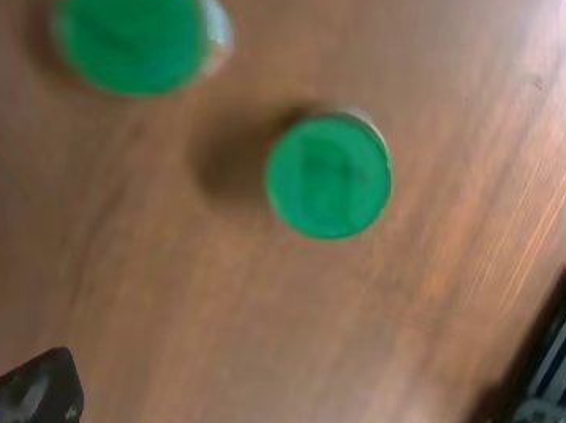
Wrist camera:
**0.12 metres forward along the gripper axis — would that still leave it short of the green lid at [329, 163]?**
Yep

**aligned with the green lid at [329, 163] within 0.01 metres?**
Nope

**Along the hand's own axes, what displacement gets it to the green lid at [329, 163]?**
Left 0.014 metres, down 0.028 metres and forward 0.176 metres

